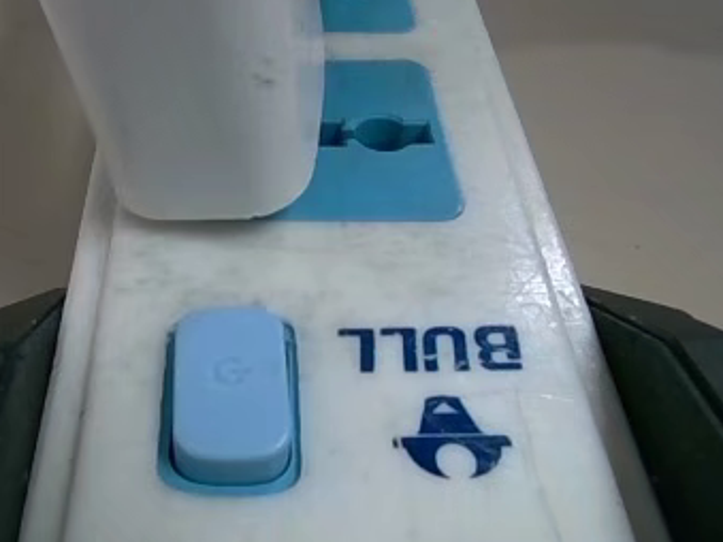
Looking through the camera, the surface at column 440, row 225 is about 102 mm away.
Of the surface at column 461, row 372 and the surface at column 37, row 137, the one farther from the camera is the surface at column 37, row 137.
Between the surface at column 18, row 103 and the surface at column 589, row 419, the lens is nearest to the surface at column 589, row 419.
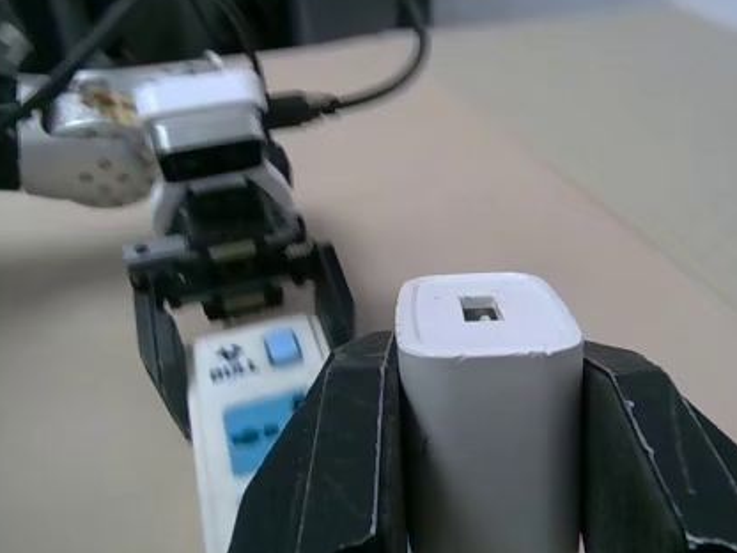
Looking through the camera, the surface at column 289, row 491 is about 63 mm away.
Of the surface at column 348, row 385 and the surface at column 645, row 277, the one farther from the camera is the surface at column 645, row 277.
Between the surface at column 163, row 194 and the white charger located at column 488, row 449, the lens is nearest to the white charger located at column 488, row 449.
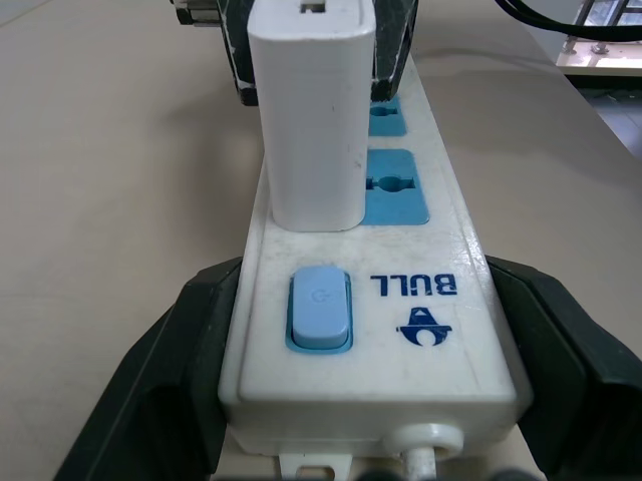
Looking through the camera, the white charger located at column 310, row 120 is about 75 mm away.
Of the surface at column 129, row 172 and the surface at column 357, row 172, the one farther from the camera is the surface at column 129, row 172.
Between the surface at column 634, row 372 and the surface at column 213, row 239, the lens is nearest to the surface at column 634, row 372.
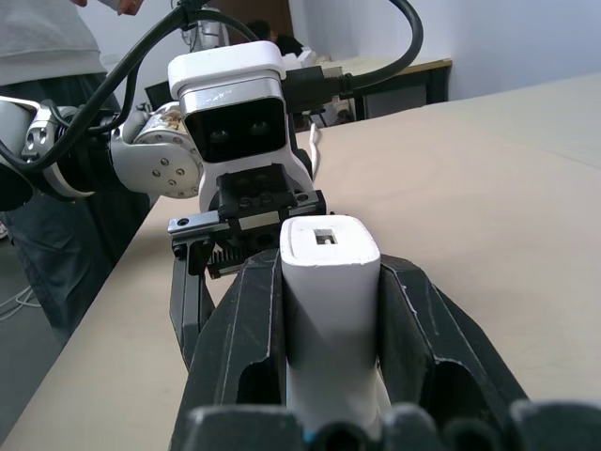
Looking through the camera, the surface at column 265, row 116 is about 150 mm away.
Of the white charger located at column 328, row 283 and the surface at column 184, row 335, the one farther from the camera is the surface at column 184, row 335.
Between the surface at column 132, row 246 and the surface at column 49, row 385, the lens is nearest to the surface at column 49, row 385.
